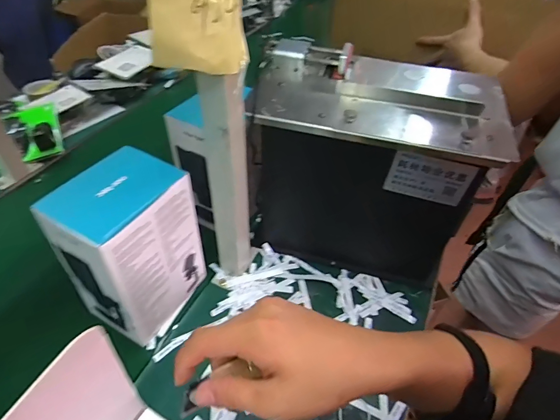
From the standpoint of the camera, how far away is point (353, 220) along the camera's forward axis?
598 millimetres

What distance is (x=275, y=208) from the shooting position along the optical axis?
2.102ft

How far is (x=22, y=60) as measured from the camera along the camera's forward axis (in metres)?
1.790

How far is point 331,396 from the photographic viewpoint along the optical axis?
0.256m

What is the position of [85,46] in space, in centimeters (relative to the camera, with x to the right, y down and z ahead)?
(-84.5, -70.8, 164.0)

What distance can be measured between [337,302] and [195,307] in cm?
23.3

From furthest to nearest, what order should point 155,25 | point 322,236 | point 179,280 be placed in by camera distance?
point 322,236
point 179,280
point 155,25

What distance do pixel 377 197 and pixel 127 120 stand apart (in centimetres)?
77.4

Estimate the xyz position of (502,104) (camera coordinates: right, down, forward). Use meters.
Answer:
(0.298, -0.142, 0.507)

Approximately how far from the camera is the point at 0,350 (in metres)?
0.605

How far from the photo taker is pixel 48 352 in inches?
25.03

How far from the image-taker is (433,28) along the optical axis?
0.876 m

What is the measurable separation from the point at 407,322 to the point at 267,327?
1.345 ft

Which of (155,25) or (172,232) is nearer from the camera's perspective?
(155,25)

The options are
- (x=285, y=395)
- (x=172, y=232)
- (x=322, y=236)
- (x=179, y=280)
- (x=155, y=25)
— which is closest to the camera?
(x=285, y=395)

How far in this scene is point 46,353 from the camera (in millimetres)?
633

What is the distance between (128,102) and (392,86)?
0.772 meters

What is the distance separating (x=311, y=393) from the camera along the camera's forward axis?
253mm

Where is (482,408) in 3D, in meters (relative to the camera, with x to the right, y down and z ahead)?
(0.183, 0.180, 0.343)

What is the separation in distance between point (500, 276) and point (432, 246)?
0.973 ft

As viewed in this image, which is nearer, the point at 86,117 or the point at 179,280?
the point at 179,280

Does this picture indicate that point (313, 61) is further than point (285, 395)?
Yes

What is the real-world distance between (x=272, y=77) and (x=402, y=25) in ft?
1.876
